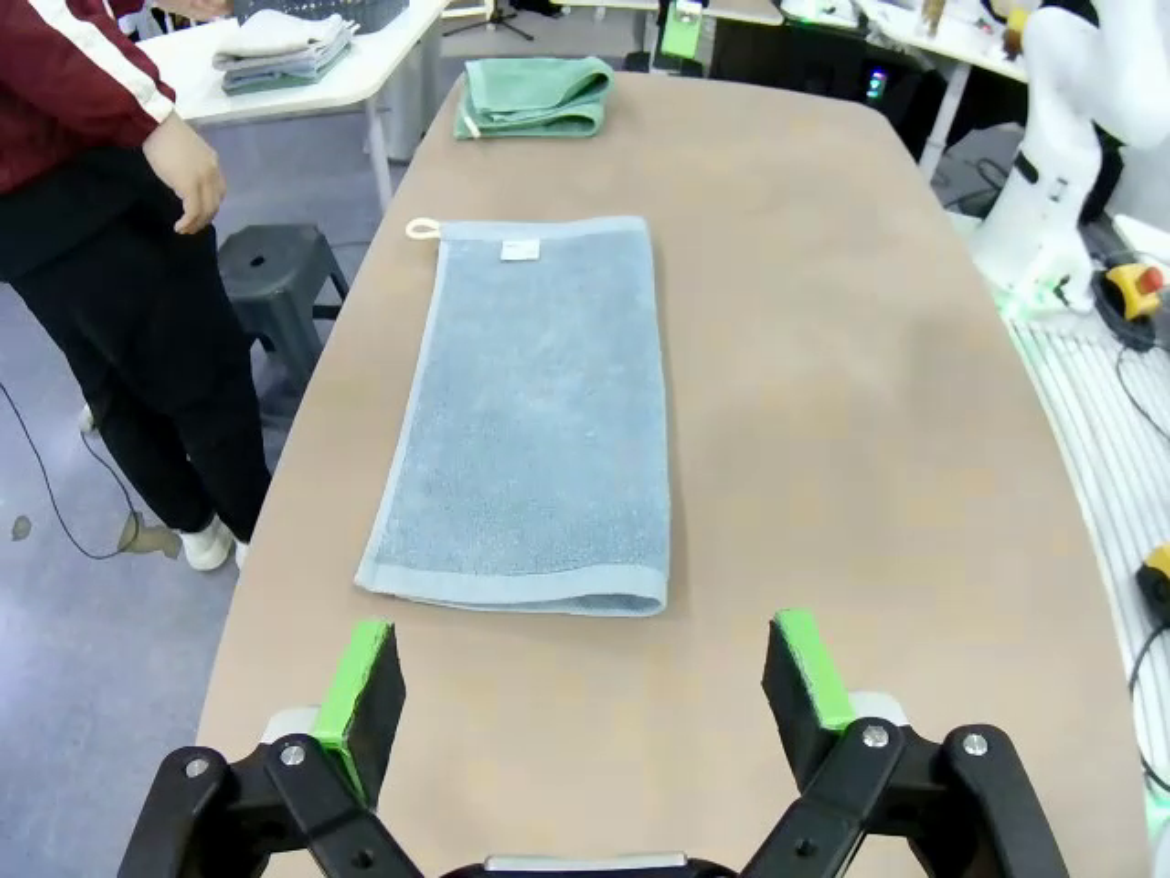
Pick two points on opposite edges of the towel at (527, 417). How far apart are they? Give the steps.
True span: about 17.8 cm
Edge pixels: (404, 417), (664, 417)
Span in the image = 664 - 404 = 260 px
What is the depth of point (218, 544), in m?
1.263
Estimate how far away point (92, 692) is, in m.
1.104
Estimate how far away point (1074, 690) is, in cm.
33.1
